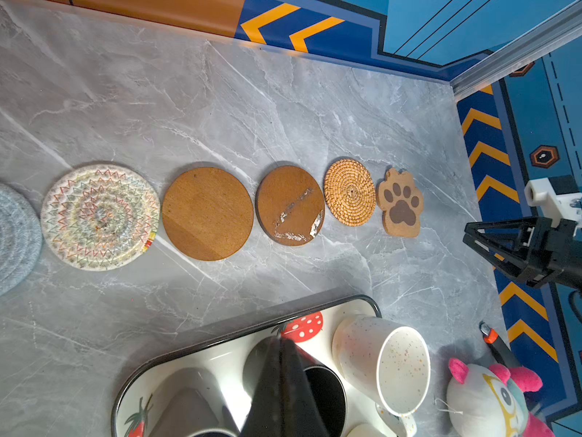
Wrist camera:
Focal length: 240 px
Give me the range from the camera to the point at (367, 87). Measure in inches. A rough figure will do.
19
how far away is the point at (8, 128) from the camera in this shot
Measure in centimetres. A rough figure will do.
23
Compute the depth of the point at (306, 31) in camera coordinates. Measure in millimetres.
398
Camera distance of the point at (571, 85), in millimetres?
496
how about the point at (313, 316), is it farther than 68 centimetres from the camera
no
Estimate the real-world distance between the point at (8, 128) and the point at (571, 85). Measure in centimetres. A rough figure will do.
89
